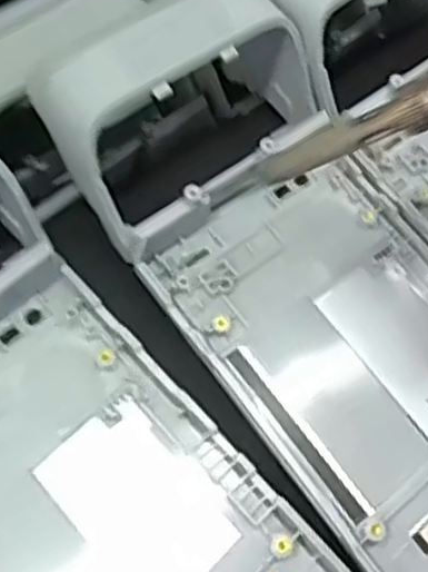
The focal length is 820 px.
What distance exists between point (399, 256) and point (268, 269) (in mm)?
43

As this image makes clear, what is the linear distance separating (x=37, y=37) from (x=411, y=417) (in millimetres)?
172

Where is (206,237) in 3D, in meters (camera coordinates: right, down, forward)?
(-0.002, -0.016, 0.263)

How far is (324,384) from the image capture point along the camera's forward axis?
249 millimetres

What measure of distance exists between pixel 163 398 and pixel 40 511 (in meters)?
0.04

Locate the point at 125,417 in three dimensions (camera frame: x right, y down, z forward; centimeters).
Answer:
(-2.4, 3.5, 23.9)

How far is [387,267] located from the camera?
26.3 centimetres

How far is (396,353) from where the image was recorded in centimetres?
25.3

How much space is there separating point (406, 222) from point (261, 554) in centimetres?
11.0

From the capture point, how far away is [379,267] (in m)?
0.26

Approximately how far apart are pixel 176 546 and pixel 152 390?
0.132 feet

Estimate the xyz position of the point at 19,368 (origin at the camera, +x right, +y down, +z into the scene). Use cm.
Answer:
(-5.5, 2.2, 24.3)

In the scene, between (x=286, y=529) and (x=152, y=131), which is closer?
(x=286, y=529)

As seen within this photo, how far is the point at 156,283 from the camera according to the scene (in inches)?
9.86

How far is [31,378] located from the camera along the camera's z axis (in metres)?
0.24

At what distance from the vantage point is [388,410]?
0.25 m

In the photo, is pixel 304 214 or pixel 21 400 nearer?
pixel 21 400

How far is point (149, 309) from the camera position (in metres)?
0.25

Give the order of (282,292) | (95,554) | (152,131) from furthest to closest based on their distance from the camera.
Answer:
(152,131), (282,292), (95,554)

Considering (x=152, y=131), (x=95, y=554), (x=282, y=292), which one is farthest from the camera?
(x=152, y=131)

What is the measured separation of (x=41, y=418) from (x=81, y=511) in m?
0.03

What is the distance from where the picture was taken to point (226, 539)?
0.23 meters
